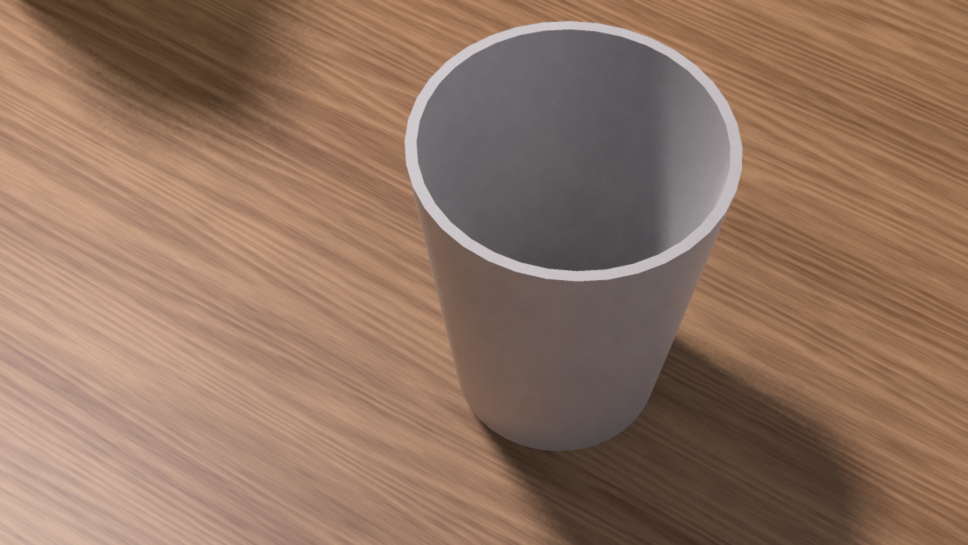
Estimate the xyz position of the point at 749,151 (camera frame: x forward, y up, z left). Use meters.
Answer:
(0.576, 0.040, -0.088)

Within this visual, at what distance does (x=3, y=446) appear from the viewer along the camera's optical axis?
0.507 metres

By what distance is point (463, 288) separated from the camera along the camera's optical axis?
444mm

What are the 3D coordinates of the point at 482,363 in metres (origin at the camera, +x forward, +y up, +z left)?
(0.476, -0.025, 0.001)

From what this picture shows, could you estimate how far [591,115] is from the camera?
0.487 meters

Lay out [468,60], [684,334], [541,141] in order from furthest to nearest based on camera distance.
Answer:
1. [684,334]
2. [541,141]
3. [468,60]

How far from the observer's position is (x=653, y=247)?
50.5 cm

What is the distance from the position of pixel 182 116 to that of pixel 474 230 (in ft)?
0.431

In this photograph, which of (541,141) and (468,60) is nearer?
(468,60)

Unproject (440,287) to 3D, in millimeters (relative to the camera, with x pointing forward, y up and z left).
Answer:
(464, -4, 12)

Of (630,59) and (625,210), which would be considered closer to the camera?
(630,59)

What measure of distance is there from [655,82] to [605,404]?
0.296ft

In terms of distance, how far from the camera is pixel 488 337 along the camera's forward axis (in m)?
0.458

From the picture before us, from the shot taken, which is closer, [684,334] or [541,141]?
[541,141]

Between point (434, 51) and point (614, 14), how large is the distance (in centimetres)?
6.6

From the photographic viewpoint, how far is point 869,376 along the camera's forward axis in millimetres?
525

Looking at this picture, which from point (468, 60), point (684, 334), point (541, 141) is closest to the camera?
point (468, 60)

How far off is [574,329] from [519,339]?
0.057 feet

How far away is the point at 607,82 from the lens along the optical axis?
1.563 ft

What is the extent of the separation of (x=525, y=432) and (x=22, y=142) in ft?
0.661

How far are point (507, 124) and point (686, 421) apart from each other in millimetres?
105

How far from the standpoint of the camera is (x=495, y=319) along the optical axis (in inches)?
17.54

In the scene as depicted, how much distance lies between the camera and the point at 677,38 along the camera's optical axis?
605 mm
